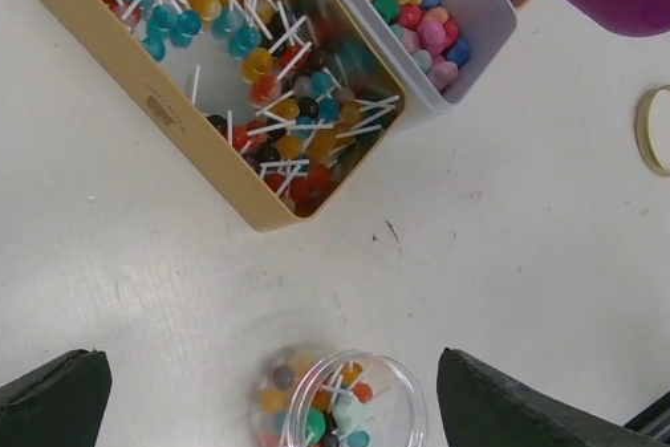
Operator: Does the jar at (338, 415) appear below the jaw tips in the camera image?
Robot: Yes.
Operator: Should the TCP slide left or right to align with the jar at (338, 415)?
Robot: Right.
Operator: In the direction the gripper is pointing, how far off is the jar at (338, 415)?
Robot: ~80 mm.
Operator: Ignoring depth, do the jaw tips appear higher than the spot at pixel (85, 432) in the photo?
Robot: Yes.
